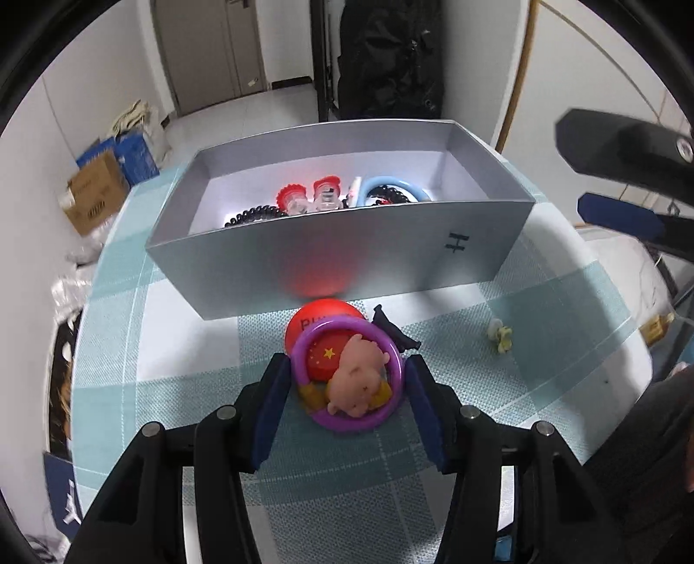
For grasp planning, which is the physically smaller object: the pink pig charm or the shallow grey box at column 283, row 263? The pink pig charm
Which horizontal direction does the shallow grey box at column 283, row 263 take toward the black backpack at column 408, row 69 in this image, right or left? Right
Is the black backpack at column 408, row 69 closer to the camera than the pink pig charm? Answer closer if so, farther if not. Farther
If the robot picked up the black backpack at column 408, row 69 and carried it over to the pink pig charm, would it move up or down in the image? Down
Is the black backpack at column 408, row 69 down or up from the shallow grey box at column 283, row 263, going by the image? Up
does moving the black backpack at column 408, row 69 to the shallow grey box at column 283, row 263 mean bringing it closer to the camera or farther from the camera? Closer
